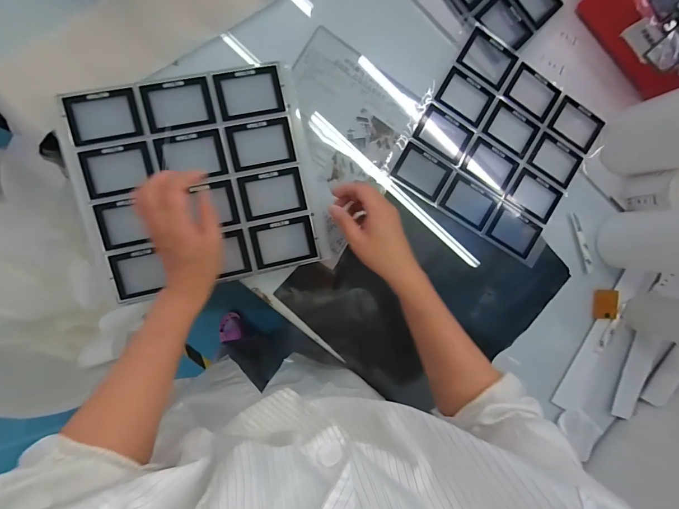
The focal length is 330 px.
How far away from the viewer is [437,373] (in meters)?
0.400

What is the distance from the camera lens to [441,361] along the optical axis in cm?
39.0

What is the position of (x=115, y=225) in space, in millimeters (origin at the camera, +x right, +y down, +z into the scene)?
(-295, -38, 428)

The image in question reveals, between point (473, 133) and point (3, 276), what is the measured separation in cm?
105.9

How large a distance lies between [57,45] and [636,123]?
2.974ft

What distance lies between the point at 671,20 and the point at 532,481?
0.640 m

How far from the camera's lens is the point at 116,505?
0.528 ft

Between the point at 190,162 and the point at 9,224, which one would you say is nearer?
the point at 190,162

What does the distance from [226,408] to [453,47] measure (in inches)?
24.66

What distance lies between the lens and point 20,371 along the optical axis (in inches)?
30.75

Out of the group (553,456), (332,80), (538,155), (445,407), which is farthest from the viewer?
(538,155)

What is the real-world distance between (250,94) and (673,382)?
0.788 m

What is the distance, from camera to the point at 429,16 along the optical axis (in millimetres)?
519

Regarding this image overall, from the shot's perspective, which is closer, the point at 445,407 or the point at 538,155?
the point at 445,407

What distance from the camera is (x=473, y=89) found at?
1.710ft

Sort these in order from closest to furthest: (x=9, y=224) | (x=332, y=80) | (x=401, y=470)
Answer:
(x=401, y=470) → (x=332, y=80) → (x=9, y=224)

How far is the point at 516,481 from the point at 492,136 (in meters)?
0.486

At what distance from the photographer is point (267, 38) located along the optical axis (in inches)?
18.86

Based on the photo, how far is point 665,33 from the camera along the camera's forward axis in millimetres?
471

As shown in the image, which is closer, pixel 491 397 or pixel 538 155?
pixel 491 397

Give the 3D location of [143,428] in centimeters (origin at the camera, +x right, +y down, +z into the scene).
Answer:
(-19.2, 17.0, 32.0)

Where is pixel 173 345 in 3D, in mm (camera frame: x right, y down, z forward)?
(-179, 98, 350)

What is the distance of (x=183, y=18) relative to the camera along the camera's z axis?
43.9 centimetres
